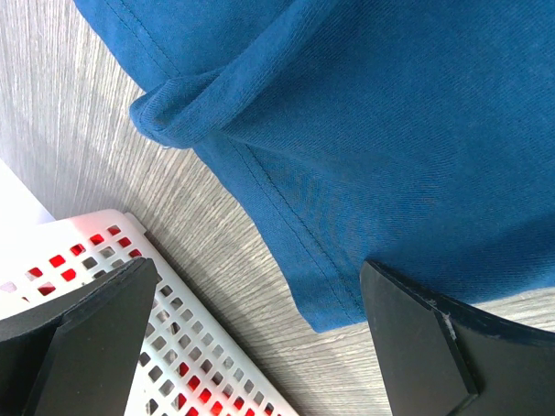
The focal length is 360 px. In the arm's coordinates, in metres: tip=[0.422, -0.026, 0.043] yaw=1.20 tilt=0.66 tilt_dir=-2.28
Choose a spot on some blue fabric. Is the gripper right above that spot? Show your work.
Blue fabric: pixel (385, 132)
Where the gripper would land: (288, 237)
Offset right in the image: about 0.033 m
Offset up in the image: about 0.061 m
Image right, in the arm's axes = (cos(yaw), sin(yaw)) = (cos(1.20), sin(1.20)) = (0.362, 0.932)
Image up, in the arm's axes = (-sin(yaw), cos(yaw)) = (-0.932, 0.362)
Move = offset right * image right + offset up * image up = 0.033 * (0.362, 0.932) + 0.061 * (-0.932, 0.362) = (-0.045, 0.053) m
Target = tip + move = (0.422, -0.026) + (-0.045, 0.053) = (0.377, 0.027) m
Distance to move = sqrt((-0.045)^2 + 0.053^2) = 0.070 m
Lined up (within 0.02 m)? 0.070 >= 0.02, so no
